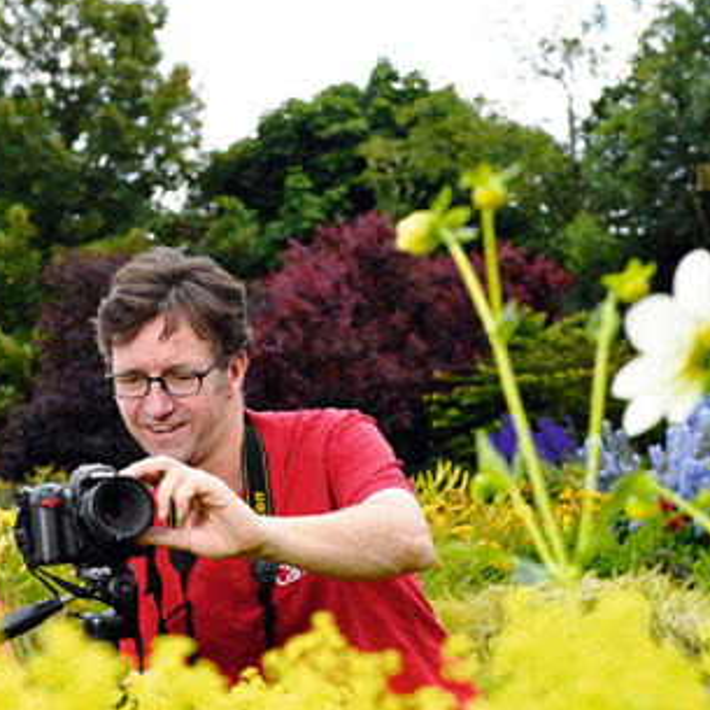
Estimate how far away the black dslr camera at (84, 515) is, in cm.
212.3
